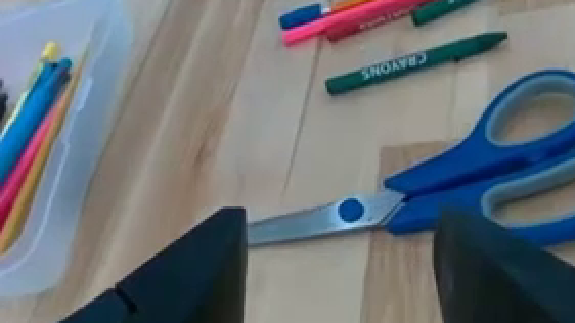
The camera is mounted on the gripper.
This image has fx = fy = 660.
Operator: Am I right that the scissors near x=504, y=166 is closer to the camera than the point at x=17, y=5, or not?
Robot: yes
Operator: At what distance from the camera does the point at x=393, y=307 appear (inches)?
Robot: approx. 9.8 in
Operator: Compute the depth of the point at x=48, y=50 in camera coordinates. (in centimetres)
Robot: approx. 44.5 cm
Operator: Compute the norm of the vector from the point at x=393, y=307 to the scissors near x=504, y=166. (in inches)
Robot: approx. 2.7 in
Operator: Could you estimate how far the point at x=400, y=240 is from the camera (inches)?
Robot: approx. 10.4 in
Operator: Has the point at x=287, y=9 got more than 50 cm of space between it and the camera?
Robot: no
